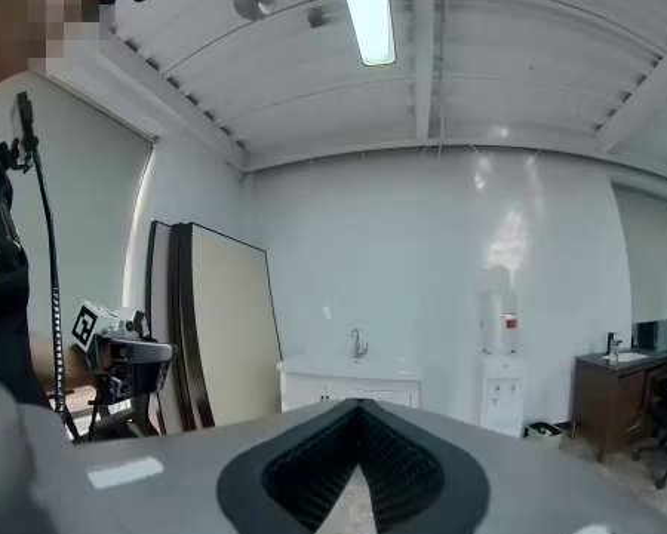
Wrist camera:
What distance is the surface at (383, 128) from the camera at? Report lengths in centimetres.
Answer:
About 198.4 cm
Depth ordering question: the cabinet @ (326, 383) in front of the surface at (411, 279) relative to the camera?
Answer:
Yes
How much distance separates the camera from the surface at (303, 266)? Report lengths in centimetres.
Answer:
About 218.4 cm
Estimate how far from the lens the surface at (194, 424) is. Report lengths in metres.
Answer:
About 1.221 m
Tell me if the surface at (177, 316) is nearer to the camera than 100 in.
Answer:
Yes
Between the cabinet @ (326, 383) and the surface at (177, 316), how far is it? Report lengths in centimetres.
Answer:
About 114.6 cm
